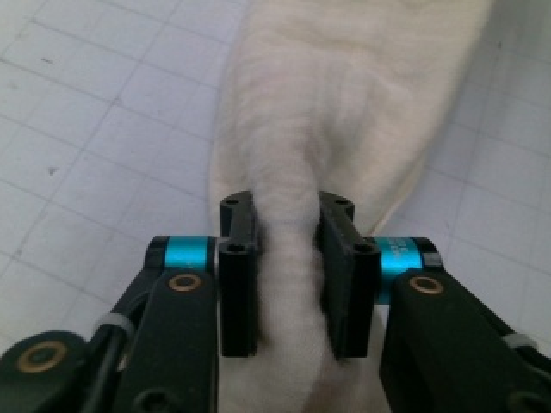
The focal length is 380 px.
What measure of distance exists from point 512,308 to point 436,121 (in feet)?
0.194

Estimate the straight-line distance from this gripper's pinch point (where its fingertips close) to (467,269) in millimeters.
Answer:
58

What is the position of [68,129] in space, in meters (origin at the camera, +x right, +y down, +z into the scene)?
(-0.070, -0.026, 0.121)

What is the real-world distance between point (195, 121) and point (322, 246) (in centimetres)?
6.7

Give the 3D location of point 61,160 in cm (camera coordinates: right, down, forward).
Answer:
(-7.0, -1.5, 11.7)

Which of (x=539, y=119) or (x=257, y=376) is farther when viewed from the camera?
(x=539, y=119)

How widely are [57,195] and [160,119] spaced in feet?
0.136

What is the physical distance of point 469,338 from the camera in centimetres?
5.4

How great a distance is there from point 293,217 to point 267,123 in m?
0.027

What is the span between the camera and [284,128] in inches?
3.77

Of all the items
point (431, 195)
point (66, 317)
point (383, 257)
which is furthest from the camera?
point (431, 195)

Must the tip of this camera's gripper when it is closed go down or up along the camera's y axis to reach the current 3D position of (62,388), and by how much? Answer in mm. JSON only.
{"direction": "down", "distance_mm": 16}

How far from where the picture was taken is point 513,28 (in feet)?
0.493

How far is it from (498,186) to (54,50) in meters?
0.162

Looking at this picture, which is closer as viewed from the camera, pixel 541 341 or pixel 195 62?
pixel 541 341

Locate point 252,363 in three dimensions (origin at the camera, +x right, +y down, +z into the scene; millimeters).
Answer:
(-5, 33, 78)

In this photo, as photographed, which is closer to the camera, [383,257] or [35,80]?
[383,257]

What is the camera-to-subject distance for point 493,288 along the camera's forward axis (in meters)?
0.116

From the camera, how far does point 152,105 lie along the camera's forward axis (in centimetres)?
12.7

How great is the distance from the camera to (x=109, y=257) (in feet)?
0.356

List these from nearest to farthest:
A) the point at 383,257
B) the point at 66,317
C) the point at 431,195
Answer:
the point at 383,257, the point at 66,317, the point at 431,195

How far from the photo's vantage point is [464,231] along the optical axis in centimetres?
12.1

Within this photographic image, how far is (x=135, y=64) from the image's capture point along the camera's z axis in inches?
5.19

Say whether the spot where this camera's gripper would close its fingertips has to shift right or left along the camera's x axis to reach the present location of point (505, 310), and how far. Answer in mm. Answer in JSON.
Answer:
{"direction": "right", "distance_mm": 66}

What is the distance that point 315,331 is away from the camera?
7.9 centimetres

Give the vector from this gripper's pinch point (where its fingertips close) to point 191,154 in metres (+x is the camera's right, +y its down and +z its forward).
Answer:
(-0.029, -0.025, 0.008)
